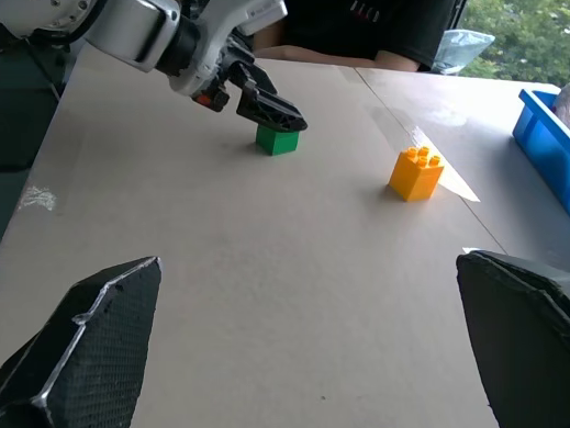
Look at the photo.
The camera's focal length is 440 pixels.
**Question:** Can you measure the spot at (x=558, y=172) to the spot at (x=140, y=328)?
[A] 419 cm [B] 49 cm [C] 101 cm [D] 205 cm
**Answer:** [B]

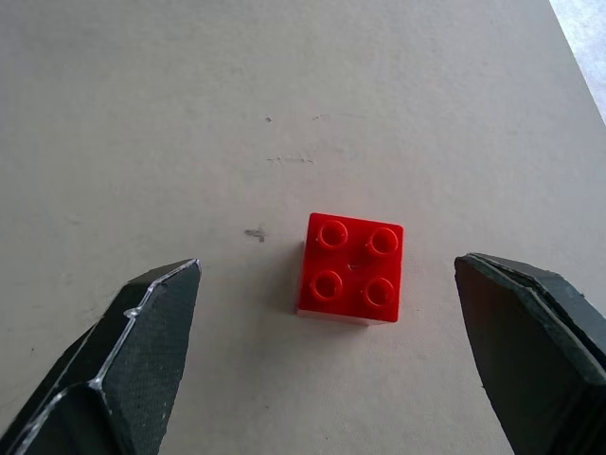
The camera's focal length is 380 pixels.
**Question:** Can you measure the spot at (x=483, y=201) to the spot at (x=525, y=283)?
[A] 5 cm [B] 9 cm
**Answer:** [B]

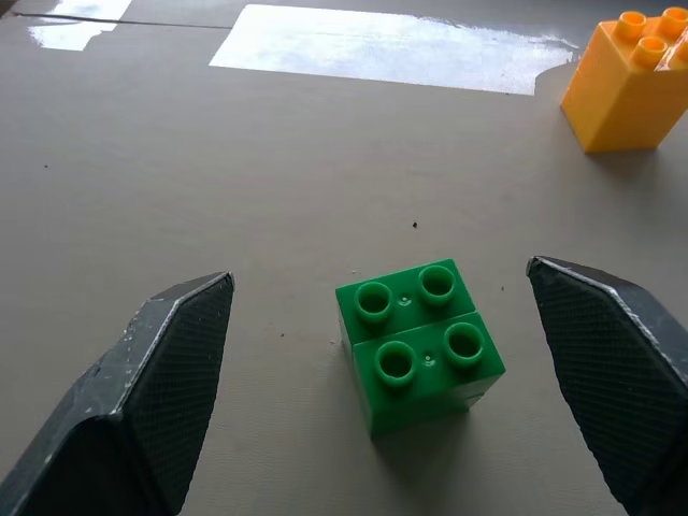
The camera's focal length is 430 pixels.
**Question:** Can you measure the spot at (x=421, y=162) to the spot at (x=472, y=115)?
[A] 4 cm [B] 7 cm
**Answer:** [A]

